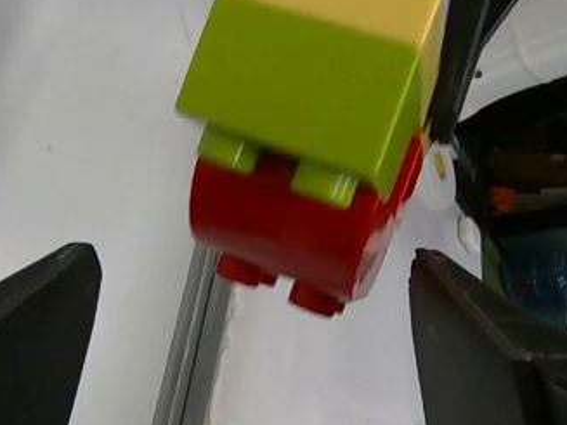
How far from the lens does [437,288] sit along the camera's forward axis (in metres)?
0.123

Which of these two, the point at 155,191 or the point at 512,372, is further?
the point at 155,191

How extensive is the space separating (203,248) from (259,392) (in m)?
0.116

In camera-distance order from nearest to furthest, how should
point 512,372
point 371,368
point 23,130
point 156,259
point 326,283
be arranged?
point 512,372, point 326,283, point 23,130, point 156,259, point 371,368

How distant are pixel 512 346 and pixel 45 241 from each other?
0.327 m

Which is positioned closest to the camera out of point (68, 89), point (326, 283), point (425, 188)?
point (326, 283)

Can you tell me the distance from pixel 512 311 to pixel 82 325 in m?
0.086

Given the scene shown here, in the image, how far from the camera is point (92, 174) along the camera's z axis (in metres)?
0.416

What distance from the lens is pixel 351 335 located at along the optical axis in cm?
66.4

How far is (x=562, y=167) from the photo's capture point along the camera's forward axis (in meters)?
4.107

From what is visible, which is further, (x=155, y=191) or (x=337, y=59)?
(x=155, y=191)

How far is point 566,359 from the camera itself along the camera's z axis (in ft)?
0.282

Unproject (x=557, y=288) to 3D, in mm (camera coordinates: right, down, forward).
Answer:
(1645, 456, 4122)

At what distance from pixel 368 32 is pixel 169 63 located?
426 mm

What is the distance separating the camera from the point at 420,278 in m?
0.139

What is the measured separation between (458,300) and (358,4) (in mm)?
49

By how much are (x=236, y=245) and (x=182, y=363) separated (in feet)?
1.155

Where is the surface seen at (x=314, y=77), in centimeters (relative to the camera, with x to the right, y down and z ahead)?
(0.4, -1.9, 9.7)

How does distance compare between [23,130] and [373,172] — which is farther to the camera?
[23,130]

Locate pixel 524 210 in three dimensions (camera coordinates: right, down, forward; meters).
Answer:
(1.518, -0.013, 4.311)

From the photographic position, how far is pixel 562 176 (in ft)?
13.552

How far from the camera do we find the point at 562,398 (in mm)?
71

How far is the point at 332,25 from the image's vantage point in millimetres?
97
